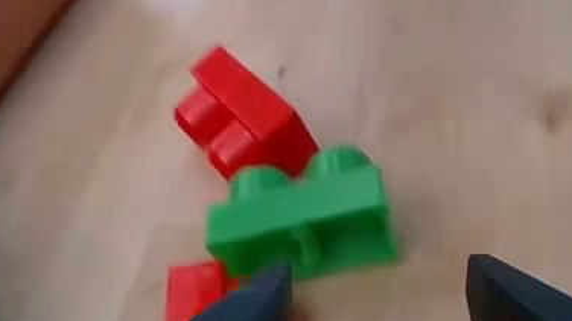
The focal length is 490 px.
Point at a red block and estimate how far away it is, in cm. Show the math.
Position in the image: (238, 120)
Edge pixels: (209, 157), (274, 91)
Apparent span = √((274 − 209)² + (157 − 91)²) = 93 px
True span ≈ 3.7 cm
Depth = focal length × true span ÷ apparent span = 490 × 3.7 ÷ 93 = 19.5 cm
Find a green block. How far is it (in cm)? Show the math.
Position in the image: (312, 221)
Edge pixels: (208, 236), (387, 199)
Apparent span = √((387 − 208)² + (236 − 199)²) = 183 px
True span ≈ 6.2 cm
Depth = focal length × true span ÷ apparent span = 490 × 6.2 ÷ 183 = 16.6 cm
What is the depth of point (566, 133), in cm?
19.5
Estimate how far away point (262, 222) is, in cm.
16.7
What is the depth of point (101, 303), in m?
0.201
